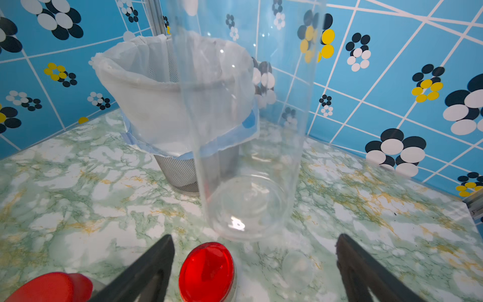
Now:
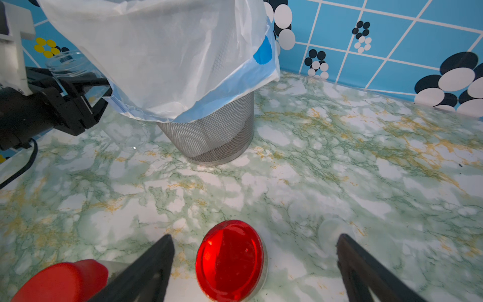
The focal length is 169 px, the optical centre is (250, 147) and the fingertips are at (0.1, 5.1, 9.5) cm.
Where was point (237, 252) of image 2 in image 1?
[213, 271]
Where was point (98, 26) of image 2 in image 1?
[138, 91]
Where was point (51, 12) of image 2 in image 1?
[104, 76]
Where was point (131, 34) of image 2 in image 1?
[160, 100]
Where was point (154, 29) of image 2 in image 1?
[177, 99]
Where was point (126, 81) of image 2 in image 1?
[144, 125]
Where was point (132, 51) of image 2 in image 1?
[157, 109]
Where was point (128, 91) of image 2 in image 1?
[142, 131]
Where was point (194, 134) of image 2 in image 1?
[187, 168]
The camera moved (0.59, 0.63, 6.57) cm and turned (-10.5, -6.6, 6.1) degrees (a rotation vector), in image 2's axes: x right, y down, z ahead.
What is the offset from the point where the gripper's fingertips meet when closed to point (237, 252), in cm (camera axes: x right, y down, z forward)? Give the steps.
Match in image 1: (213, 271)
Lens distortion: small, but non-square pixels can throw off triangulation
Estimated depth ≈ 15.6 cm
Right of the camera ≈ -1.3 cm
Down from the camera ≈ 9.1 cm
Offset = (right, down, depth) - fingertips = (-1.3, 9.1, 15.6) - (0.1, 5.1, 9.5) = (-1.4, 4.0, 6.1) cm
Would closing now pinch that exact spot? no
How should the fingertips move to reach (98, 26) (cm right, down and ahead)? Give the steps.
Match in image 1: (138, 91)
Lens distortion: small
With the camera's turn undone = (138, 91) rotated by (10.5, 6.6, -6.1) degrees = (151, 71)
Disparity in x = 151 - 98 = 53 px
Pixels from centre = 151 - 250 = -99 px
Depth = (focal length · move right - pixels from centre · move ahead) / disparity = (169 · 0.59 - (-99) · 6.57) / 53 = (99.71 - (-650.43)) / 53 = 750.14 / 53 = 14.2 cm
Right of the camera ≈ -12.9 cm
Down from the camera ≈ -9.5 cm
Offset = (right, down, depth) - fingertips = (-12.9, -9.5, 14.2) - (0.1, 5.1, 9.5) = (-13.0, -14.6, 4.7) cm
Would closing now pinch that exact spot? no
